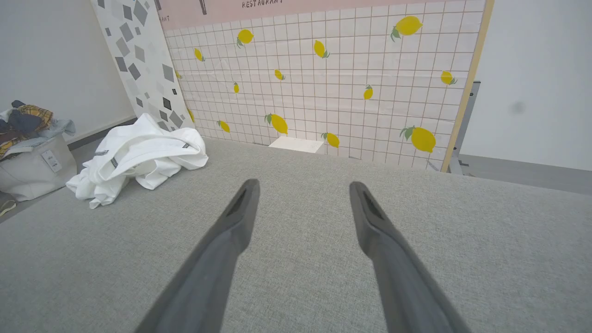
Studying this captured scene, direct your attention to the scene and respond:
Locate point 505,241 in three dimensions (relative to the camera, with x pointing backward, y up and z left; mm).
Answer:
(-229, -79, -219)

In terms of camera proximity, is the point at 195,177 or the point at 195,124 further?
the point at 195,124

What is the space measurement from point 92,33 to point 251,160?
162.4 centimetres

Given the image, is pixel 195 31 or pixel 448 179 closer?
pixel 448 179

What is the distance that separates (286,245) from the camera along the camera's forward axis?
248 millimetres

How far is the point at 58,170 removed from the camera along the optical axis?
1166 millimetres

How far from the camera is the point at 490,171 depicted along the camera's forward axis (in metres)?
0.902

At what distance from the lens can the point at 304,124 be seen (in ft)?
3.234

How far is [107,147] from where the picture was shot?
364mm

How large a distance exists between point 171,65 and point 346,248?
4.182ft

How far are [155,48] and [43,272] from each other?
1.207 m

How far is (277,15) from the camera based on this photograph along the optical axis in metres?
0.803

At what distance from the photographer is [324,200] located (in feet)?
1.005

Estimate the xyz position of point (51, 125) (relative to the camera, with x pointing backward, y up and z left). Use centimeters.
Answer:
(-112.8, 21.3, 126.9)

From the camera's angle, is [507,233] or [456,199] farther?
[456,199]

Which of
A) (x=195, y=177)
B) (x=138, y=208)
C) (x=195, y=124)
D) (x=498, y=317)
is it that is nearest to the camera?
(x=498, y=317)

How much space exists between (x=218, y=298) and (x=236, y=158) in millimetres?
395

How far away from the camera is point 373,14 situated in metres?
0.680

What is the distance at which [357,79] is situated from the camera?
31.34 inches

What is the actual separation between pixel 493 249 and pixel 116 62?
182.1 centimetres

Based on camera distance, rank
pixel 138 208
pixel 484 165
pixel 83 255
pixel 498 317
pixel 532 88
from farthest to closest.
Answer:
pixel 484 165 → pixel 532 88 → pixel 138 208 → pixel 83 255 → pixel 498 317

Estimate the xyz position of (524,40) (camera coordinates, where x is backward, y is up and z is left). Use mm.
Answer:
(-671, 392, -717)

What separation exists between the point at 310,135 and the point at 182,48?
2.400 feet
